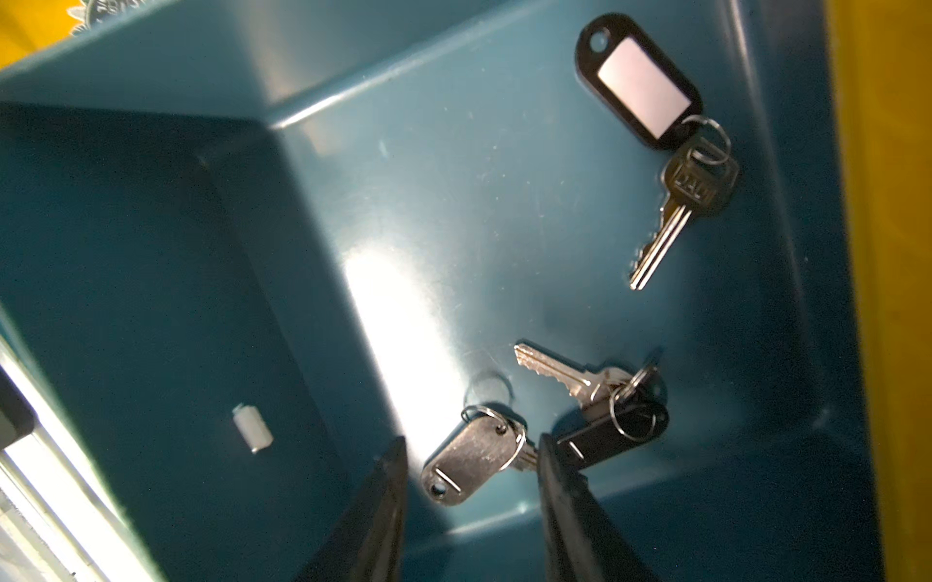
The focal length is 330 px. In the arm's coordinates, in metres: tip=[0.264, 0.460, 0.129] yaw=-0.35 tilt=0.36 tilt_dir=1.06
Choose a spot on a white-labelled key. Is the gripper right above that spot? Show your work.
White-labelled key: pixel (699, 184)
Where the gripper would land: (459, 402)
Offset right in the image ≈ 0.080 m
Offset up in the image ≈ 0.080 m
Image right, in the arm's axes = (cos(yaw), sin(yaw)) = (cos(-0.35), sin(-0.35)) = (0.939, -0.343)
Image up, in the arm's axes = (-sin(yaw), cos(yaw)) = (0.343, 0.939)
Move = offset right × image right + offset up × image up = 0.080 × (0.939, -0.343) + 0.080 × (0.343, 0.939) = (0.103, 0.048) m
Target = tip + move = (0.264, 0.460) + (0.103, 0.048) = (0.367, 0.508) m
Length of the move = √(0.103² + 0.048²) = 0.114 m
Lined up (within 0.02 m)? 0.114 ≥ 0.02, so no
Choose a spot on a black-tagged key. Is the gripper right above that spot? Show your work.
Black-tagged key: pixel (466, 460)
Where the gripper would land: (459, 402)
Offset right in the image ≈ 0.003 m
Offset up in the image ≈ -0.023 m
Image right, in the arm's axes = (cos(yaw), sin(yaw)) = (cos(-0.35), sin(-0.35)) = (0.939, -0.343)
Image up, in the arm's axes = (-sin(yaw), cos(yaw)) = (0.343, 0.939)
Move = offset right × image right + offset up × image up = 0.003 × (0.939, -0.343) + (-0.023) × (0.343, 0.939) = (-0.005, -0.023) m
Target = tip + move = (0.264, 0.460) + (-0.005, -0.023) = (0.259, 0.437) m
Length of the move = √((-0.005)² + (-0.023)²) = 0.024 m
Lined up (within 0.02 m)? 0.024 ≥ 0.02, so no
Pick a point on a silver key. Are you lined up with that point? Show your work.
Silver key: pixel (554, 370)
Where the gripper would land: (459, 402)
Offset right in the image ≈ 0.037 m
Offset up in the image ≈ 0.015 m
Image right, in the arm's axes = (cos(yaw), sin(yaw)) = (cos(-0.35), sin(-0.35)) = (0.939, -0.343)
Image up, in the arm's axes = (-sin(yaw), cos(yaw)) = (0.343, 0.939)
Move = offset right × image right + offset up × image up = 0.037 × (0.939, -0.343) + 0.015 × (0.343, 0.939) = (0.040, 0.001) m
Target = tip + move = (0.264, 0.460) + (0.040, 0.001) = (0.304, 0.461) m
Length of the move = √(0.040² + 0.001²) = 0.040 m
Lined up (within 0.02 m)? 0.040 ≥ 0.02, so no
